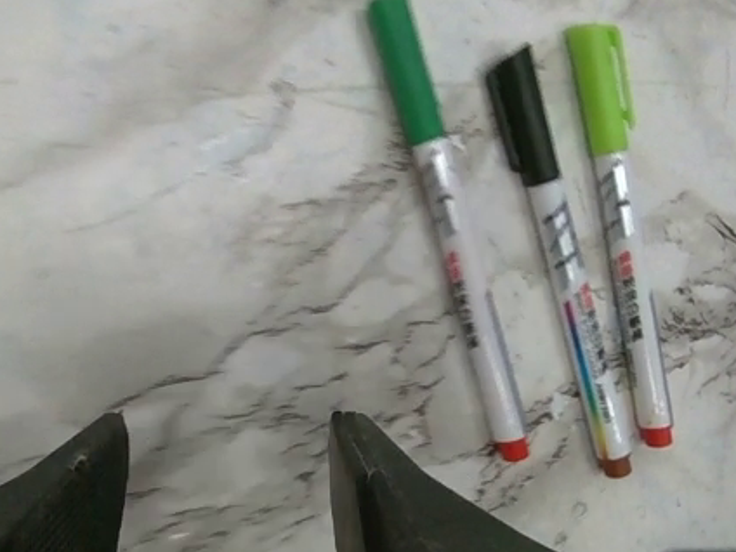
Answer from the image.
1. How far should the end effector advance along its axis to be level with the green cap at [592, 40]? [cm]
13.8
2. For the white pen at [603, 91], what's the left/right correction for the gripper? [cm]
11.5 to the right
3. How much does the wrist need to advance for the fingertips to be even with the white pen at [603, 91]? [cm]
12.8
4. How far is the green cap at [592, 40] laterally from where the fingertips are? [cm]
11.1 to the right
